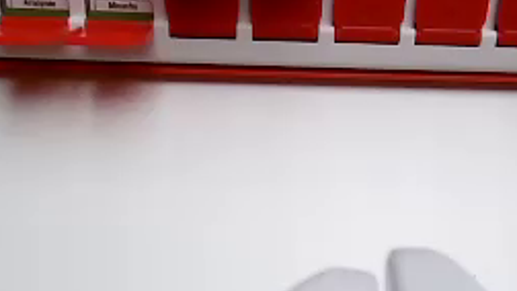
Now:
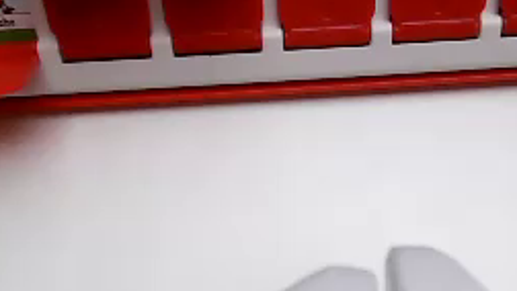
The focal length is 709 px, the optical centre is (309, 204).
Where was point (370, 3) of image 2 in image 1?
[400, 12]
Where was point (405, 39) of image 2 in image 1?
[424, 42]
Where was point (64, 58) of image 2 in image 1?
[171, 34]
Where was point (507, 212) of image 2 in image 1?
[495, 180]
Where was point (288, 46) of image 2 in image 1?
[337, 39]
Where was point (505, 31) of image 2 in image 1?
[499, 43]
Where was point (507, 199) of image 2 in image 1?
[496, 171]
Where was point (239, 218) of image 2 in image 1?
[288, 167]
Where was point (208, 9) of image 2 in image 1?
[281, 6]
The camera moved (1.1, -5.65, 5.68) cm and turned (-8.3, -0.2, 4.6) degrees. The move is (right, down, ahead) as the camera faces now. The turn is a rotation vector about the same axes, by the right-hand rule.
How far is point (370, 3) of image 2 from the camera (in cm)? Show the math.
In image 1: (400, 12)
Lens distortion: small
With the camera's turn undone = (400, 12) rotated by (8.3, 0.2, -4.6) degrees = (387, -111)
Shift in y = -111 - 3 = -114 px
Pixels from centre = -111 - 204 = -315 px
Depth = (focal length · move down - pixels from centre · move ahead) / shift = (709 · (-5.65) - (-315) · 5.68) / (-114) = (-4005.85 - (-1789.2)) / (-114) = -2216.65 / (-114) = 19.4 cm
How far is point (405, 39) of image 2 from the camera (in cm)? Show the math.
In image 1: (424, 42)
Lens distortion: small
With the camera's turn undone = (424, 42) rotated by (8.3, 0.2, -4.6) degrees = (414, -80)
Shift in y = -80 - 39 = -119 px
Pixels from centre = -80 - 204 = -284 px
Depth = (focal length · move down - pixels from centre · move ahead) / shift = (709 · (-5.65) - (-284) · 5.68) / (-119) = (-4005.85 - (-1613.12)) / (-119) = -2392.73 / (-119) = 20.1 cm
